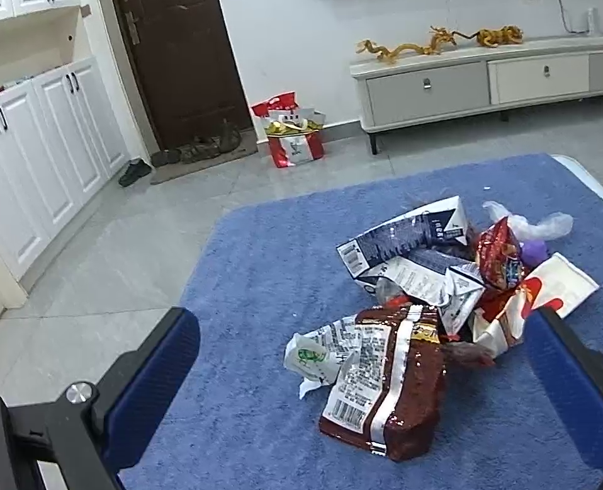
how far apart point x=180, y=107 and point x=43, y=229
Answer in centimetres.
Roughly 137.8 centimetres.
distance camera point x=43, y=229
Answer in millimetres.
The camera is 1774 millimetres from point x=43, y=229.
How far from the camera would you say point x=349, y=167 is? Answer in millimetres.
1747 millimetres, roughly.
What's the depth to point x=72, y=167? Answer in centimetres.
205.0 centimetres from the camera.
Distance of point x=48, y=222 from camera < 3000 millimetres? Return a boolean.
True
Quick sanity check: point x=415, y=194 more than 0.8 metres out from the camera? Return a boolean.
False
